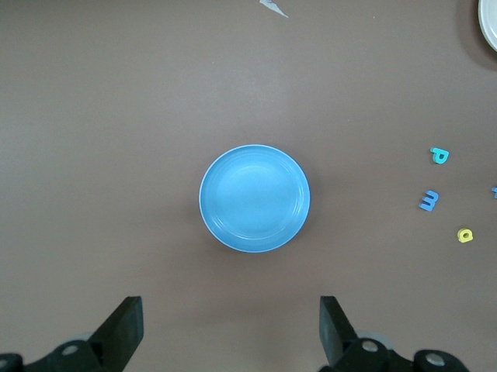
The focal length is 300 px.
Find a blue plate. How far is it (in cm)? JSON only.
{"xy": [254, 198], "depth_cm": 55.6}
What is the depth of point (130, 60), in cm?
51.5
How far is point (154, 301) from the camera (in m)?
0.589
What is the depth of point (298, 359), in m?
0.619
